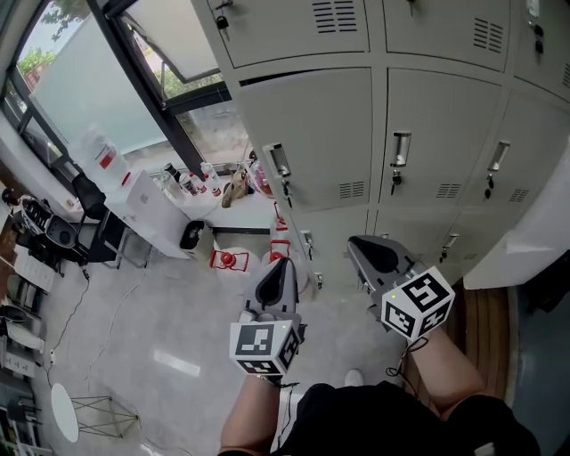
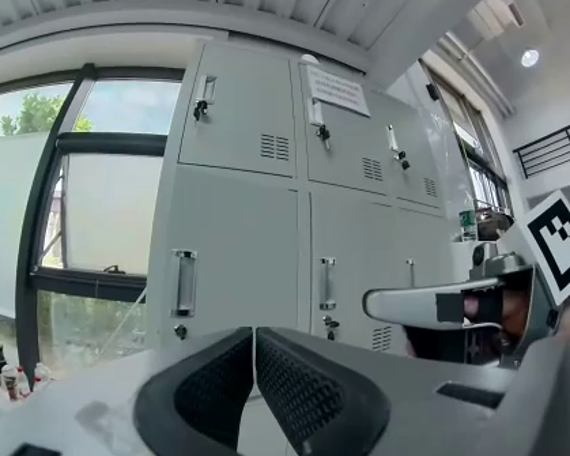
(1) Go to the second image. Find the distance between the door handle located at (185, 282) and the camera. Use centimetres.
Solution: 30
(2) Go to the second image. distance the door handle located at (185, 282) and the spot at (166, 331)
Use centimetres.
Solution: 9
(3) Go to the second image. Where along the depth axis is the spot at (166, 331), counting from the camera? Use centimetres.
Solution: 28
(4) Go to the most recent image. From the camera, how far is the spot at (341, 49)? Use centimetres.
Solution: 126
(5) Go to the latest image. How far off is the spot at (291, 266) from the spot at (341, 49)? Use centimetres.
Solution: 170
